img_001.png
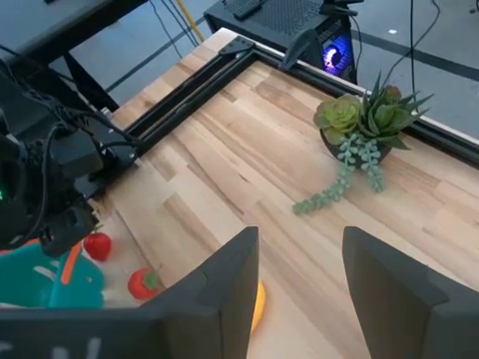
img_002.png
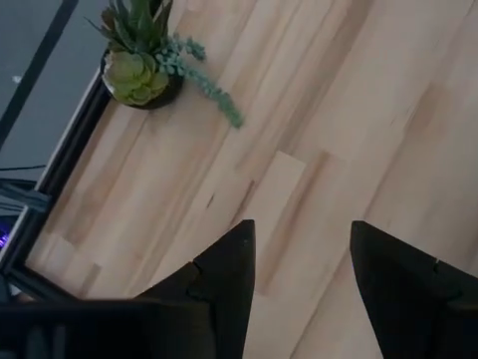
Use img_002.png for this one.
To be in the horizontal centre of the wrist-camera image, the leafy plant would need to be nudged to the right.
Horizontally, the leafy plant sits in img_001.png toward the right.
